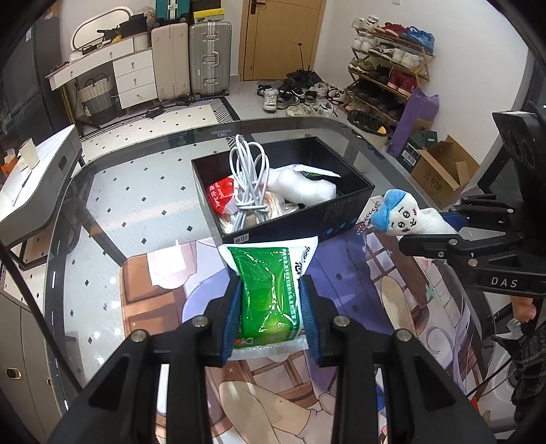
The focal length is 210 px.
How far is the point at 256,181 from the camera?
0.637 ft

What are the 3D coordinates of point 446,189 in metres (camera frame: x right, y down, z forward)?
(1.056, -0.227, 0.927)

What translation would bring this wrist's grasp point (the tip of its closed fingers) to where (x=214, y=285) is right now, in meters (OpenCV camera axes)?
(-0.060, 0.026, 0.078)

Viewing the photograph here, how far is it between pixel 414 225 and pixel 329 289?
118 mm

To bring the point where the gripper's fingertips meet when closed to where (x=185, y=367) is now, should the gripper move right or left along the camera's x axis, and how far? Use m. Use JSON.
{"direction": "left", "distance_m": 0.027}

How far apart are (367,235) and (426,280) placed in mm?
115

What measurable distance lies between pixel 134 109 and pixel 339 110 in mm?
1872

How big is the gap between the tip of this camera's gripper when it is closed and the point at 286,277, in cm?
1.3

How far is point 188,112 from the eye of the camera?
1348 millimetres

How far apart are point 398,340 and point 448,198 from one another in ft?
4.46

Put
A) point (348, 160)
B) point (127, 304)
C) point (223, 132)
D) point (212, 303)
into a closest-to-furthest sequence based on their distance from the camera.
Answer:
point (212, 303) < point (127, 304) < point (223, 132) < point (348, 160)

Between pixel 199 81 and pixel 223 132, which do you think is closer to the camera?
pixel 223 132

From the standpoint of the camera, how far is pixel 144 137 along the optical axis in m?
1.12

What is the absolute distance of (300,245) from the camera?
140mm

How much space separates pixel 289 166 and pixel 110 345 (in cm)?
75.6

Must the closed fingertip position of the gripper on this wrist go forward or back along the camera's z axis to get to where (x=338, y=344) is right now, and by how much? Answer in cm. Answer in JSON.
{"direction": "back", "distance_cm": 6.1}

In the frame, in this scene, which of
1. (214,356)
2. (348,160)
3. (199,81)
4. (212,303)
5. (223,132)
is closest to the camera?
(214,356)

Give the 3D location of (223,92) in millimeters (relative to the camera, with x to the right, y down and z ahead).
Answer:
(-431, -1203, 1564)

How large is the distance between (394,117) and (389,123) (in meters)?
0.13

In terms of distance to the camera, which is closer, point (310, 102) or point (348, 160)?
point (348, 160)

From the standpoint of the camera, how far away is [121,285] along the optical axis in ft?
0.62

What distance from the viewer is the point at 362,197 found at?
219 mm

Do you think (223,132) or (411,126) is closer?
(223,132)

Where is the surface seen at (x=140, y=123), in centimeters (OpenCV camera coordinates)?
(-102.1, -80.4, 124.2)

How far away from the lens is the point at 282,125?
1.529 feet

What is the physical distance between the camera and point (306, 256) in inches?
5.36

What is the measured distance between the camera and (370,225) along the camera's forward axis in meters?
0.28
